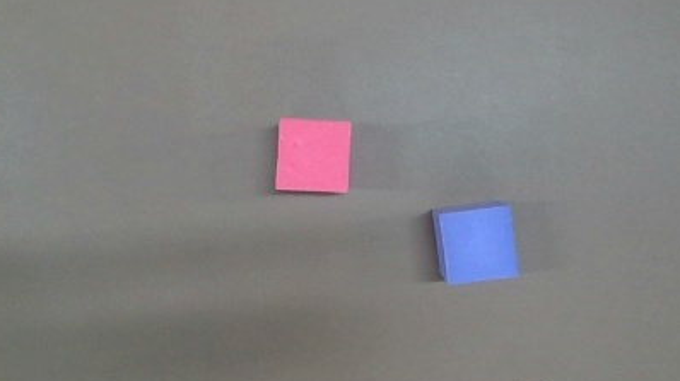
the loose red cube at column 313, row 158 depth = 54.4 cm
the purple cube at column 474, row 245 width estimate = 6.6 cm
